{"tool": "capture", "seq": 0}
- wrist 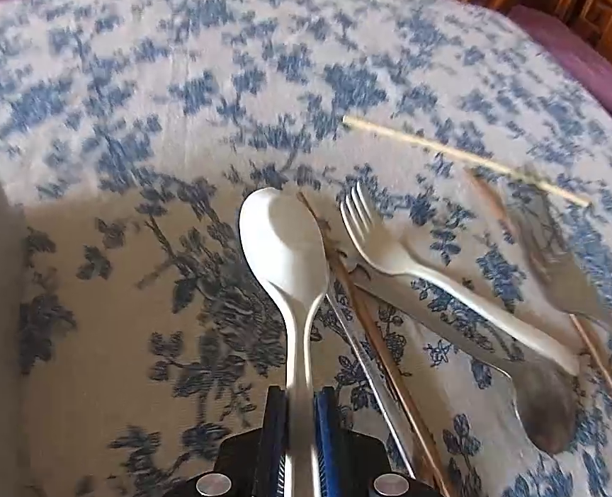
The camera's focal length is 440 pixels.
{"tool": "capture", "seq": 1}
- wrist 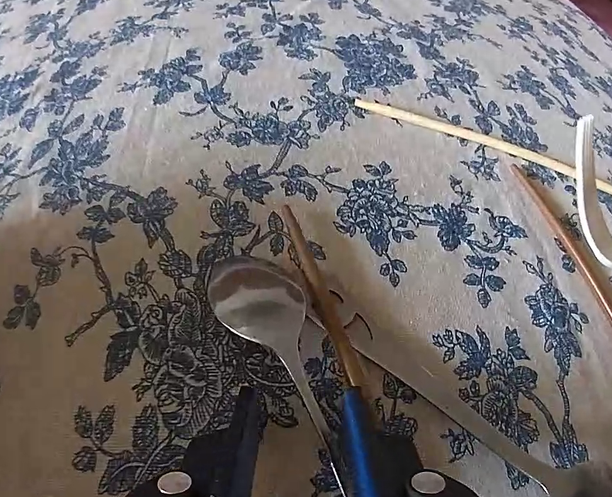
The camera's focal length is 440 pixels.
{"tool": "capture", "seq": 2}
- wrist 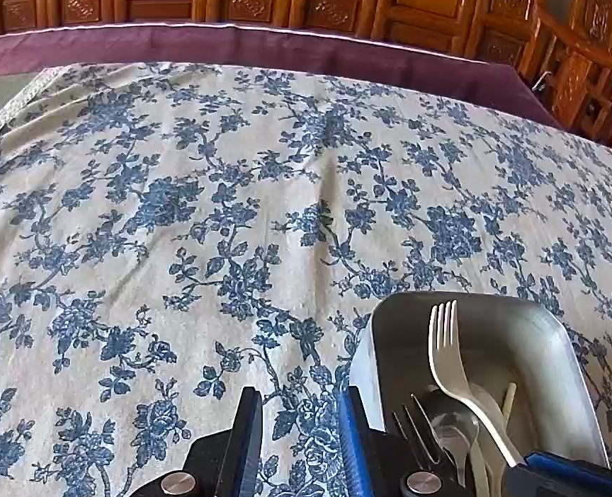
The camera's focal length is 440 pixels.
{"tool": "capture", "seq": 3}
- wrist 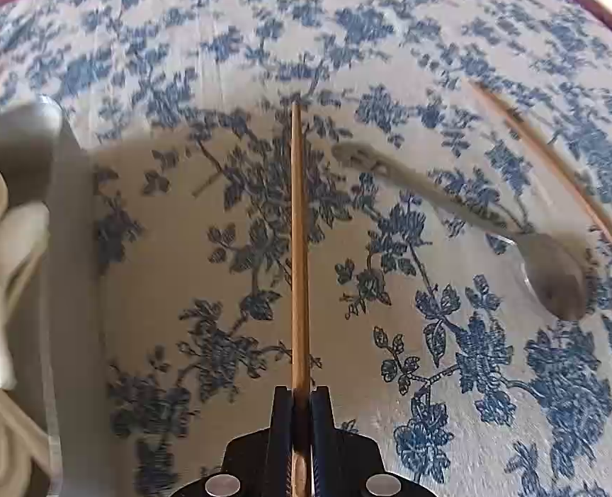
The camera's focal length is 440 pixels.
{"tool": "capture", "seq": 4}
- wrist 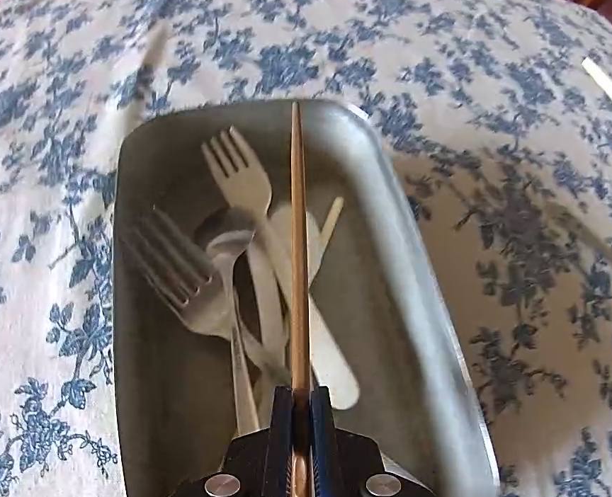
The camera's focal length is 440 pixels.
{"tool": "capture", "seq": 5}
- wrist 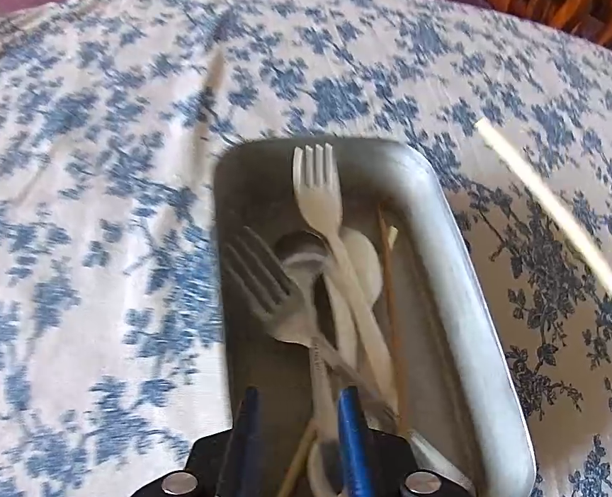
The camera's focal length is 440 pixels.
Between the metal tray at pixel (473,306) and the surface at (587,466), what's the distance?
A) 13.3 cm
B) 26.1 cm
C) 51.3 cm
A
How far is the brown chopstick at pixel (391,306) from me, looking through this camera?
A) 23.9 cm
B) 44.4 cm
A
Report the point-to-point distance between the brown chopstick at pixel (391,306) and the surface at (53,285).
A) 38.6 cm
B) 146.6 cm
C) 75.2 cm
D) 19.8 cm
D
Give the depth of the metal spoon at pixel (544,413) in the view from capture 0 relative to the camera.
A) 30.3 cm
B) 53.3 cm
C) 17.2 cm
C
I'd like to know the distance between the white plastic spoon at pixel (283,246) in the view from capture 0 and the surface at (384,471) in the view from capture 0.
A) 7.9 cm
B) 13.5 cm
A
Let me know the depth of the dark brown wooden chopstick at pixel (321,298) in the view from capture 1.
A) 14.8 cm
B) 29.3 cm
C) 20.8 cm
A
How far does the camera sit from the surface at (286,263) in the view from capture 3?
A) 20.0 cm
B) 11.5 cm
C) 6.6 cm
A
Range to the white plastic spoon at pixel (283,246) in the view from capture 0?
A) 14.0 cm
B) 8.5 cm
A
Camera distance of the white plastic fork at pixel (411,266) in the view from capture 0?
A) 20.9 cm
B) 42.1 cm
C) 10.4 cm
A
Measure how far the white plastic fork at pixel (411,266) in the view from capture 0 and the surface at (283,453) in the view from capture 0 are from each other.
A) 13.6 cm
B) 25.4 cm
A
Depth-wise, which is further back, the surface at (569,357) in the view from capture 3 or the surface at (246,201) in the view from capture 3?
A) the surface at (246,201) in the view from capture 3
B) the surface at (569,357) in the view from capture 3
A
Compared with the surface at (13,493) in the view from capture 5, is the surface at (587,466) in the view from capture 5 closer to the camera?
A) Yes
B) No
B
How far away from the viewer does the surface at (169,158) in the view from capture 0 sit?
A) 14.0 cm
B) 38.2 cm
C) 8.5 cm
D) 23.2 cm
D
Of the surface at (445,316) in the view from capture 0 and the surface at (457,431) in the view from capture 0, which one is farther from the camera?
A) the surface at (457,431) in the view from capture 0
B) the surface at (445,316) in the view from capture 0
B
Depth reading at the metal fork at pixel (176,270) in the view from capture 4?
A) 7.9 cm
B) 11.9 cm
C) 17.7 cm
C
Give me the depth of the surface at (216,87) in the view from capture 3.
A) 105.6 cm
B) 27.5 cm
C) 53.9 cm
B
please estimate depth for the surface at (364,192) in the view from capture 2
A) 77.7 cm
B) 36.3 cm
B
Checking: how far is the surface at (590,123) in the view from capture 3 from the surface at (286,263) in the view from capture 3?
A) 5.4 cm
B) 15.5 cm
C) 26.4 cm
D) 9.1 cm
C
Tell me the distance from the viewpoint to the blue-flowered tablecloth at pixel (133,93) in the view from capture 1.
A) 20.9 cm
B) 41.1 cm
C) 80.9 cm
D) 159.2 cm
A
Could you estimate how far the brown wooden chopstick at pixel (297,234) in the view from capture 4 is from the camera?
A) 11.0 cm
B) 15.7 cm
B
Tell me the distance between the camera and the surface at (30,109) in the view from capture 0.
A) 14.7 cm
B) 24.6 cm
B
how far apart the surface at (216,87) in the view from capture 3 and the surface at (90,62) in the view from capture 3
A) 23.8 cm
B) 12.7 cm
B
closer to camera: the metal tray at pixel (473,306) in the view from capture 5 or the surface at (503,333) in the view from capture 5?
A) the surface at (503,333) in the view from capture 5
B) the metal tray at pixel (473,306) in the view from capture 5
B
